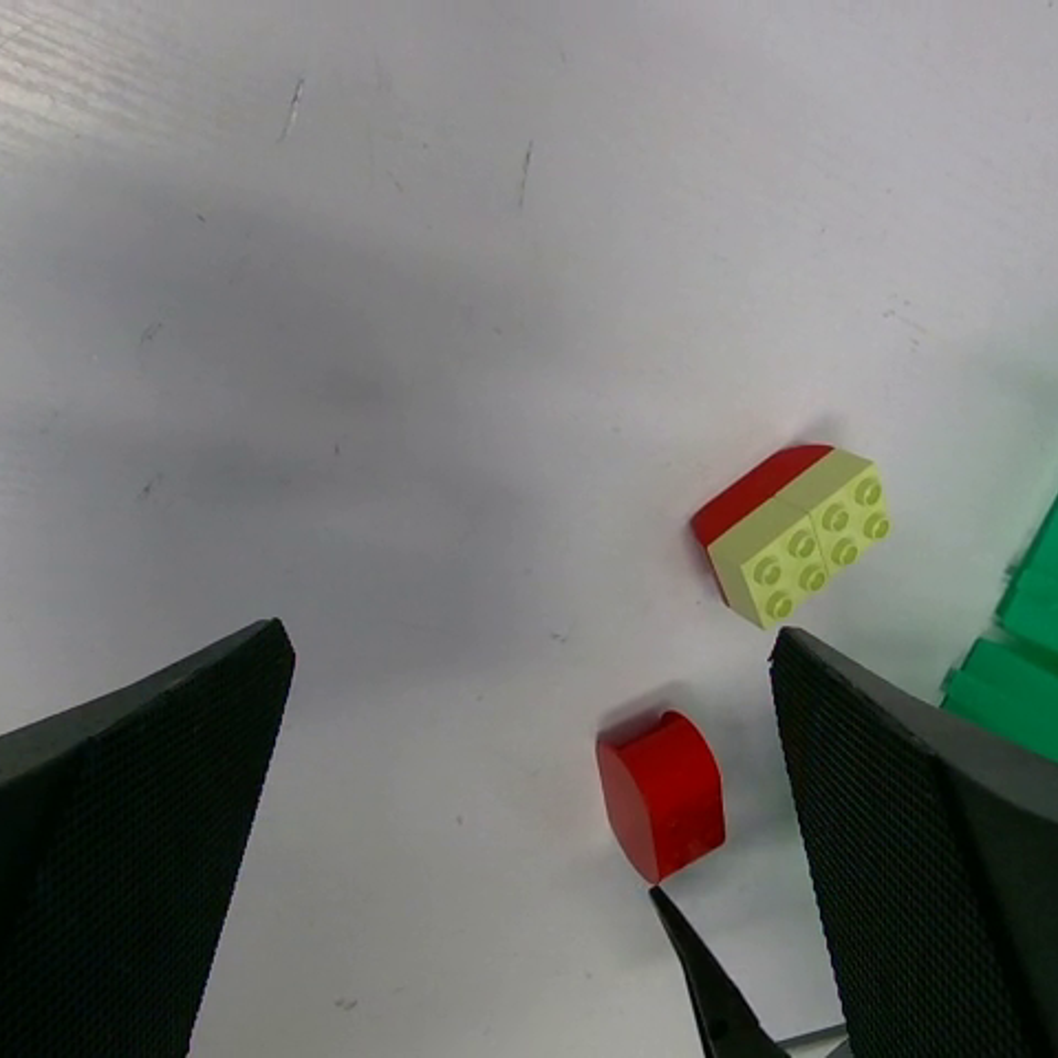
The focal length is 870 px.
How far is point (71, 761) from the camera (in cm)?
8.6
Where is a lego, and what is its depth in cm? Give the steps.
Location: (660, 772)
Endpoints: (641, 732), (688, 863)
Span in pixels = √((688 - 641)² + (863 - 732)²) = 139 px
Real span ≈ 5.2 cm
Depth = focal length × real span / span in pixels = 870 × 5.2 / 139 = 32.5 cm
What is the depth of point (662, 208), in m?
0.265
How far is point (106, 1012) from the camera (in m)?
0.092
